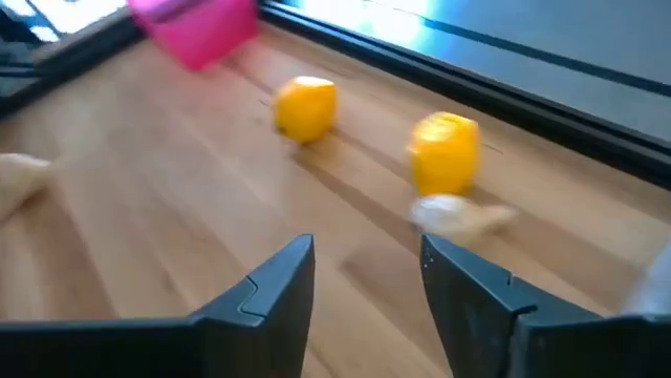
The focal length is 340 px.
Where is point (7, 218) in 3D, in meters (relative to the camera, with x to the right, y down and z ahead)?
(-0.333, 0.028, 0.336)

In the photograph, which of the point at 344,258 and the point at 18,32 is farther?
the point at 18,32

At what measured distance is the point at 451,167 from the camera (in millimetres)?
224

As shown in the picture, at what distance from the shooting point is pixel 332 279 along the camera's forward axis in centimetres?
23.0

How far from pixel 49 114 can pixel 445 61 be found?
0.501 m

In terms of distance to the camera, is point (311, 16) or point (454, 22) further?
point (311, 16)

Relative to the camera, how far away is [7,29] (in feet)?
1.991

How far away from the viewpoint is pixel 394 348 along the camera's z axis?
197 millimetres

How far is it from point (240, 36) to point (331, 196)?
29.8 centimetres

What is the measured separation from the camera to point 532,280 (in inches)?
8.02

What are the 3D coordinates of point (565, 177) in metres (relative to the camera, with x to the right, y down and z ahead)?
(0.159, -0.009, 0.241)

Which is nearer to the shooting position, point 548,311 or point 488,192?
point 548,311

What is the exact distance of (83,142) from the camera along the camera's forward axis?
15.42 inches

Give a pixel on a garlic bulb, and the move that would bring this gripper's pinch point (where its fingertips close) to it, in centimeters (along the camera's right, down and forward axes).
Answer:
(460,213), offset (6.0, -0.5, 9.3)

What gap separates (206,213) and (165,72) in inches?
10.60

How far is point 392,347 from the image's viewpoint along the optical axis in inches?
7.78

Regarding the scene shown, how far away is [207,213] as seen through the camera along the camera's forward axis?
288 mm

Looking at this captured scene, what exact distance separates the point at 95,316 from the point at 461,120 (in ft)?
0.989
